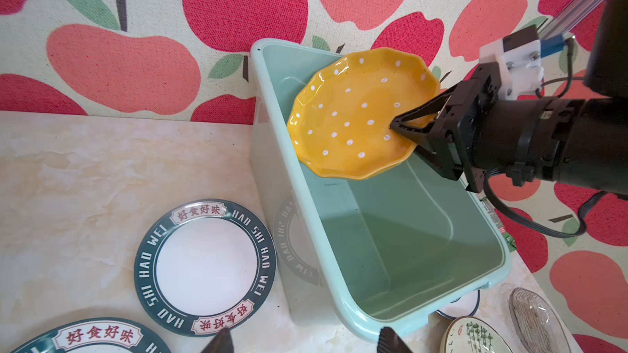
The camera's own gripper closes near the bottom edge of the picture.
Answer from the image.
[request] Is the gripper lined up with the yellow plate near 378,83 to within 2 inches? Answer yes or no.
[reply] no
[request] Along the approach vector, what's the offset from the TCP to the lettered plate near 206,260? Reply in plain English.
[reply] Only counting the approach direction, the lettered plate near 206,260 is forward of the fingertip plane by 8.2 inches.
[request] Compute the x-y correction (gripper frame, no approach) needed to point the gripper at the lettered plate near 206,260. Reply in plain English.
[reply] In the gripper's frame, pointing the fingers straight at the lettered plate near 206,260 calls for a shift of 5.6 inches to the left and 5.1 inches down.
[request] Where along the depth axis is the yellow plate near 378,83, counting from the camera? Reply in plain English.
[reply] In this image, the depth of the yellow plate near 378,83 is roughly 12.6 inches.
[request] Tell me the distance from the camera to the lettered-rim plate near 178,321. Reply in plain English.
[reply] The depth of the lettered-rim plate near 178,321 is 11.2 inches.
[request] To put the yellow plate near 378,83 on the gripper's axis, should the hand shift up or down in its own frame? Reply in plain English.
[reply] In the gripper's frame, pointing straight at the yellow plate near 378,83 requires the gripper to move up.
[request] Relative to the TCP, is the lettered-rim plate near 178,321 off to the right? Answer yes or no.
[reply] no
